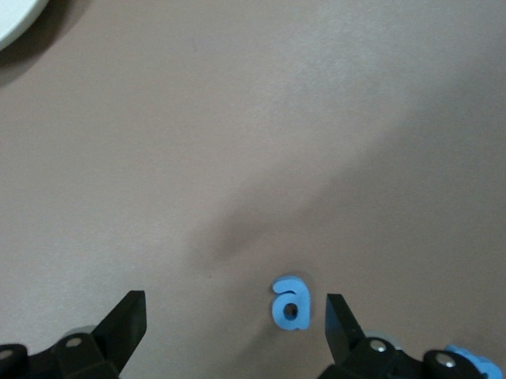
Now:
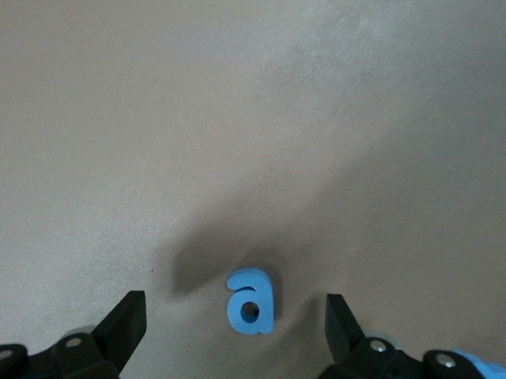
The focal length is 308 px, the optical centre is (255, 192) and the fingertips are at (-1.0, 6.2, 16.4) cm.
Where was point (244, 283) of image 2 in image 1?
[287, 288]
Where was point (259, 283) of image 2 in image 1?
[298, 287]
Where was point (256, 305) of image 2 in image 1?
[295, 305]
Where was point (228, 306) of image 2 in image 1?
[273, 307]
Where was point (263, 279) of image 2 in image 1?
[302, 284]
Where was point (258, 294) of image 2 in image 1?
[298, 297]
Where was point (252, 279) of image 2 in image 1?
[293, 285]
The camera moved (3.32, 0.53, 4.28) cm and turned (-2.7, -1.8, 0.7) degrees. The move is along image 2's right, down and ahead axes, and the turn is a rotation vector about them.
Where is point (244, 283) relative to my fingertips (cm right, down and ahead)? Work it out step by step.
Same point in image 1: (287, 288)
Lens distortion: small
Without the rotation = (287, 288) rotated by (2.7, 1.8, -0.7) degrees = (297, 272)
Shift in x = 297 − 244 = 53 px
Pixels from centre = 297 − 255 = 42 px
Depth = (focal length × move right − pixels from centre × move ahead) / shift = (308 × 3.32 − 42 × 4.28) / 53 = (1022.56 − 179.76) / 53 = 842.8 / 53 = 15.9 cm
Right of the camera = (x − centre x) × depth / focal length = (244 − 255) × 15.9 / 308 = -0.6 cm
Down from the camera = (y − centre y) × depth / focal length = (283 − 192) × 15.9 / 308 = 4.7 cm
From the fingertips = (right, down, depth) − fingertips = (-0.6, 4.7, 15.9) − (-1.0, 6.2, 16.4) = (0.4, -1.5, -0.5) cm
Is that point where the fingertips would close? maybe
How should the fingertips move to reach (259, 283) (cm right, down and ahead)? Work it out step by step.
Same point in image 1: (298, 287)
Lens distortion: small
Without the rotation = (298, 287) rotated by (2.7, 1.8, -0.7) degrees = (308, 271)
Shift in x = 308 − 259 = 49 px
Pixels from centre = 308 − 255 = 53 px
Depth = (focal length × move right − pixels from centre × move ahead) / shift = (308 × 3.32 − 53 × 4.28) / 49 = (1022.56 − 226.84) / 49 = 795.72 / 49 = 16.2 cm
Right of the camera = (x − centre x) × depth / focal length = (259 − 255) × 16.2 / 308 = 0.2 cm
Down from the camera = (y − centre y) × depth / focal length = (283 − 192) × 16.2 / 308 = 4.8 cm
From the fingertips = (right, down, depth) − fingertips = (0.2, 4.8, 16.2) − (-1.0, 6.2, 16.4) = (1.2, -1.4, -0.2) cm
Is that point where the fingertips would close? maybe
